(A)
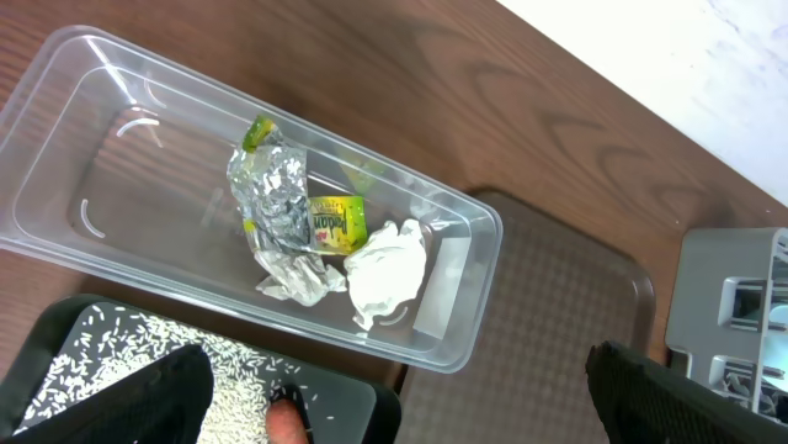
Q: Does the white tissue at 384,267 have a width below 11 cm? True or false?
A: true
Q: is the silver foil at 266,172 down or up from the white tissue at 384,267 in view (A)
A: up
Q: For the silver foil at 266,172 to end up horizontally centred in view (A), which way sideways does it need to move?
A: right
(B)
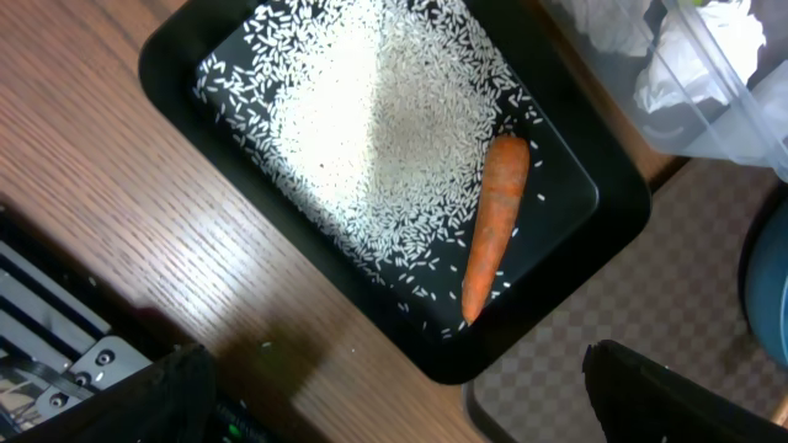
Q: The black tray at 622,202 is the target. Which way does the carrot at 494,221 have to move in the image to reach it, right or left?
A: right
